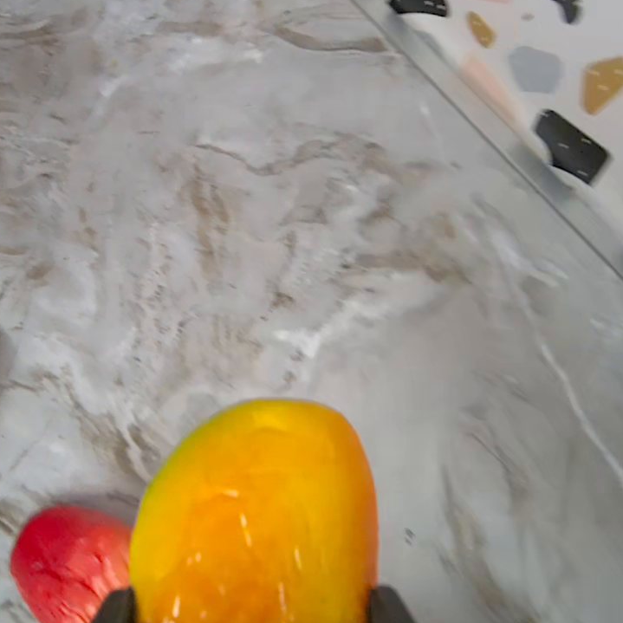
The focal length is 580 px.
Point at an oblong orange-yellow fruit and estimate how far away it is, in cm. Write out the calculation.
Pixel: (256, 535)
Edge pixels: (137, 606), (366, 606)
Size in pixels = 366 - 137 = 229 px
Physical size ≈ 3.3 cm
Depth = focal length · physical size / size in pixels = 580 · 3.3 / 229 = 8.4 cm
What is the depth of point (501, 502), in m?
0.322
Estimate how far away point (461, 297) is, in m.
0.361
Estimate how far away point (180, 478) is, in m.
0.094
